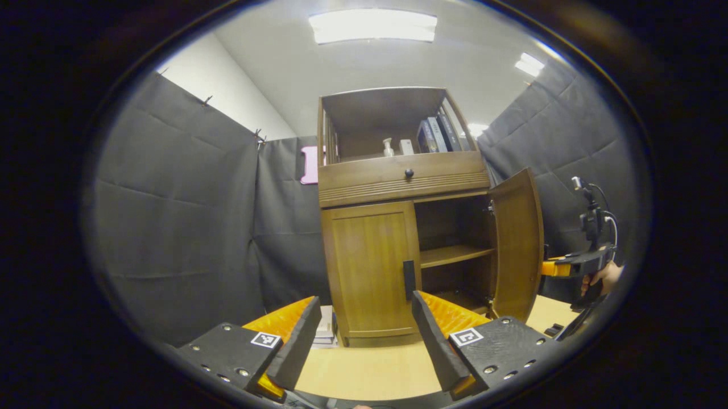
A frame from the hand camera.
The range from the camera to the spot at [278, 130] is 256.4cm.
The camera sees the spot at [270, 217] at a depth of 128.1cm.
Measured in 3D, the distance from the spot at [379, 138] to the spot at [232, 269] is 139.4cm.
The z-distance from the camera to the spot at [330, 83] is 215.7cm.
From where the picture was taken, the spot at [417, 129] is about 111.2cm away.
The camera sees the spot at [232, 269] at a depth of 89.2cm.
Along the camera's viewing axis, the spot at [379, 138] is 113.2cm out.
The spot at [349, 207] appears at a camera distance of 64.5cm.
